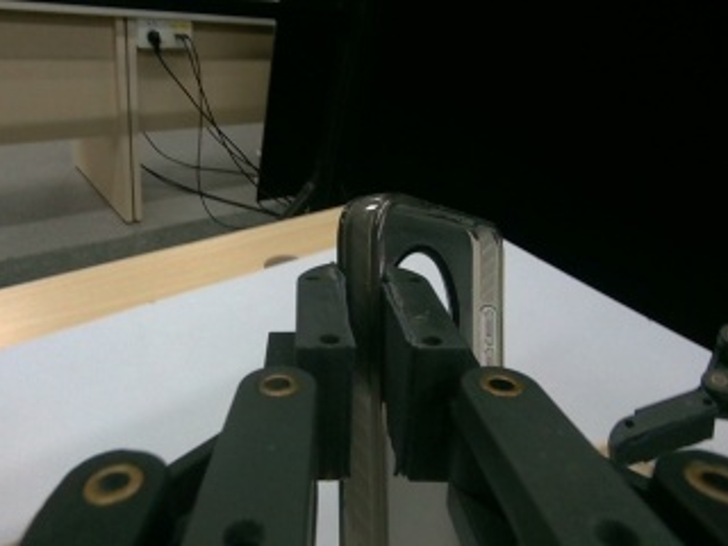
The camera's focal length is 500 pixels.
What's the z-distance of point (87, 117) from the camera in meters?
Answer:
Roughly 1.42 m
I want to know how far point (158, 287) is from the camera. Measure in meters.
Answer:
Roughly 0.43 m
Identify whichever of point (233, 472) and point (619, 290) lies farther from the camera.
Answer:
Point (619, 290)
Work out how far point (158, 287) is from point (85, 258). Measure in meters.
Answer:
Roughly 1.26 m
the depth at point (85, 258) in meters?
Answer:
Roughly 1.48 m
